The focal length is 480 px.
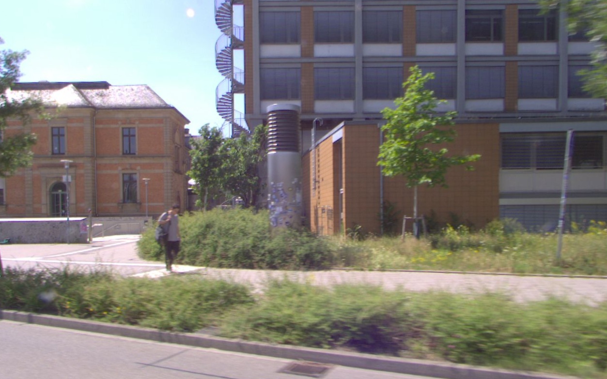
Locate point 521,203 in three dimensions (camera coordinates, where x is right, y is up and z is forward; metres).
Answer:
(8.92, -0.57, 19.88)

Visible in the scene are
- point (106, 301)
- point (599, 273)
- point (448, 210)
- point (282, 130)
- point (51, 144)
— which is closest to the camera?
point (106, 301)

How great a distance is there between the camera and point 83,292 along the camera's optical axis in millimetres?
7507

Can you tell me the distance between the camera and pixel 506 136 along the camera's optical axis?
20180 mm

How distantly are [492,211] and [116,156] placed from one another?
34632mm

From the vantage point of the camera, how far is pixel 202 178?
2054 cm

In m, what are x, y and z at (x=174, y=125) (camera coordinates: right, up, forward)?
(-12.24, 5.75, 45.02)

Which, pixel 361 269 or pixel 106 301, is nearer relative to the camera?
pixel 106 301

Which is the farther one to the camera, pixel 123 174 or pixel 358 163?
pixel 123 174

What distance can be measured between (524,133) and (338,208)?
8383mm

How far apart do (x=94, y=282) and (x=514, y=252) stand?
1016cm

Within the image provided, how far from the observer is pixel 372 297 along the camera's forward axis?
5831 mm

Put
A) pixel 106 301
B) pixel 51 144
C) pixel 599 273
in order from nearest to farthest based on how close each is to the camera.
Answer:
1. pixel 106 301
2. pixel 599 273
3. pixel 51 144

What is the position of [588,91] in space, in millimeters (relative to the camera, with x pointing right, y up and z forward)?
(3372, 1106, 5854)

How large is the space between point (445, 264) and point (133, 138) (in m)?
43.1

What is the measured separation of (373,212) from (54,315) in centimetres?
1450

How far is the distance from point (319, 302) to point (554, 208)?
1717 centimetres

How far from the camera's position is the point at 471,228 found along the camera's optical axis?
19.8m

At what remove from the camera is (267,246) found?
41.0ft

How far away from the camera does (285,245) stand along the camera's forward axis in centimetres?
1225

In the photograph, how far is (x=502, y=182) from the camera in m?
20.1

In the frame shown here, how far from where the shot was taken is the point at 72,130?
42763 millimetres

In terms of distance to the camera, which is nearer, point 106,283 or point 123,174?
point 106,283
